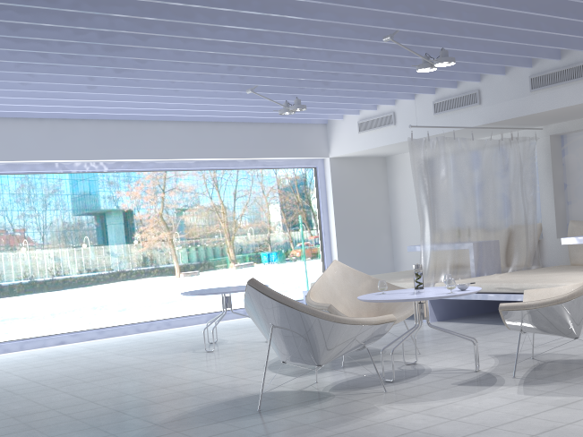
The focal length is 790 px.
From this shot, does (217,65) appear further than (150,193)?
No

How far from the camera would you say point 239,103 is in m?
8.86

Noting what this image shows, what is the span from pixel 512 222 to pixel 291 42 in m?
3.68

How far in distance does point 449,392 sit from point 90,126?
5893 mm

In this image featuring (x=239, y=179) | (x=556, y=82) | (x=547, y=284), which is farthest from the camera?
(x=239, y=179)

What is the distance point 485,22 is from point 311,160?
500cm

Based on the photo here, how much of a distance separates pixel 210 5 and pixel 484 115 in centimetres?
419

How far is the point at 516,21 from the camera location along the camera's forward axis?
20.4ft

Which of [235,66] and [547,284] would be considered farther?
[235,66]

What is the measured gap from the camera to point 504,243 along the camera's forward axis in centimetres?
854

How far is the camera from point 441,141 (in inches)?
319

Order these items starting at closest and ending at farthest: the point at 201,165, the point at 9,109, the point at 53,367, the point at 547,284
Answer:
the point at 547,284 → the point at 53,367 → the point at 9,109 → the point at 201,165

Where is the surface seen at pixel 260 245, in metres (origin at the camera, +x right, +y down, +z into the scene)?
(-0.48, 0.42, 12.20)

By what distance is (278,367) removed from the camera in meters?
5.94

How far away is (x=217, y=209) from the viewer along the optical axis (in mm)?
11847

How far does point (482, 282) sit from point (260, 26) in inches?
126

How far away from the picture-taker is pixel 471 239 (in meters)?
8.26

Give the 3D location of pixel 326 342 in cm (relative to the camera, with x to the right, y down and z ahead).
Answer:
(20, 70, 446)

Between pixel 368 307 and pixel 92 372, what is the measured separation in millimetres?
2316

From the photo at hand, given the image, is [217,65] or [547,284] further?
[217,65]

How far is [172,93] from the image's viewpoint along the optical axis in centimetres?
804

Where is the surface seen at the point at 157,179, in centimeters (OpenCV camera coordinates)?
(-188, -54, 1136)

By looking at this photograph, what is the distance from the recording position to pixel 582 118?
8567 mm
